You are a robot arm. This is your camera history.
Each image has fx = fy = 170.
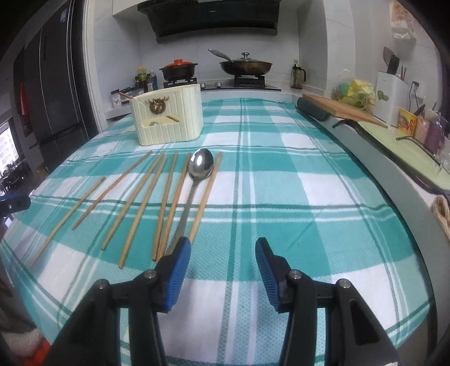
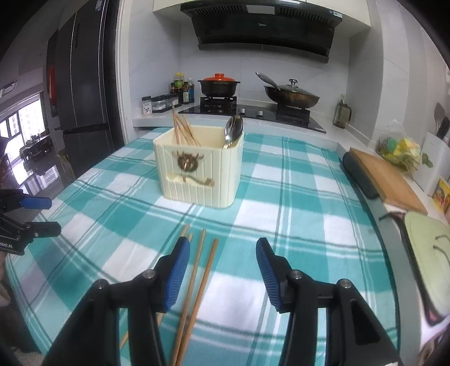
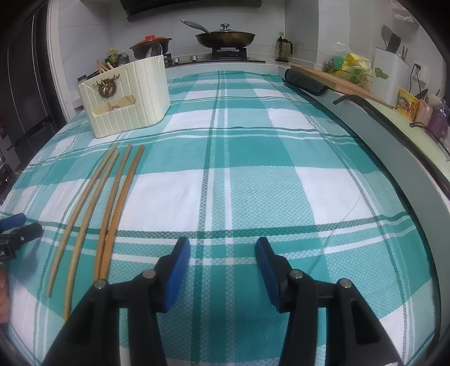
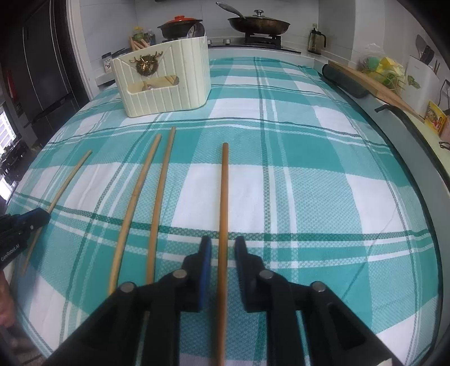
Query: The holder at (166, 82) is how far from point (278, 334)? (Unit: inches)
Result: They're about 11.7 inches apart.
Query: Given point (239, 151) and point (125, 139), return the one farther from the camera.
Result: Point (125, 139) is further.
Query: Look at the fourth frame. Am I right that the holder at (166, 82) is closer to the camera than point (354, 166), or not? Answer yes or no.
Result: no
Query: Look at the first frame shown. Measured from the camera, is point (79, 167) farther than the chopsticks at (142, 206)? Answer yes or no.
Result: yes
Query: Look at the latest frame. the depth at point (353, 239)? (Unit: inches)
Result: I'd estimate 4.5 inches.
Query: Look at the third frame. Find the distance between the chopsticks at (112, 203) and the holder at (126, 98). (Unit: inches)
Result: It comes to 7.3 inches.
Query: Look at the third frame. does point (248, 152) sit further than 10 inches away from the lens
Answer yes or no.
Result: no
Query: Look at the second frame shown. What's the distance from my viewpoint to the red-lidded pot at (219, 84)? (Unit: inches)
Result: I'd say 30.9 inches.
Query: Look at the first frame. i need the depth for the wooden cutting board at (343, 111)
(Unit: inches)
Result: 12.9 inches.
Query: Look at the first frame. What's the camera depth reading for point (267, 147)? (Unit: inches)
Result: The camera is 12.8 inches from point (267, 147).
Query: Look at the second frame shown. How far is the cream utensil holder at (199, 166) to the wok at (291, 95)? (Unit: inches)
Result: That's roughly 26.8 inches.
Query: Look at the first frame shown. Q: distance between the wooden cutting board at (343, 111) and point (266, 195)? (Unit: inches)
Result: About 14.0 inches.
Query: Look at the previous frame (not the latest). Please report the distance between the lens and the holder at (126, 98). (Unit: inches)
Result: 8.6 inches or so.
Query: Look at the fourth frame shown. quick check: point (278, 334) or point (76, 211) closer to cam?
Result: Point (278, 334) is closest.
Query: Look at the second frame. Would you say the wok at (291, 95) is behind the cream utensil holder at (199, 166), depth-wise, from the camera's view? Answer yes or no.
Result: yes
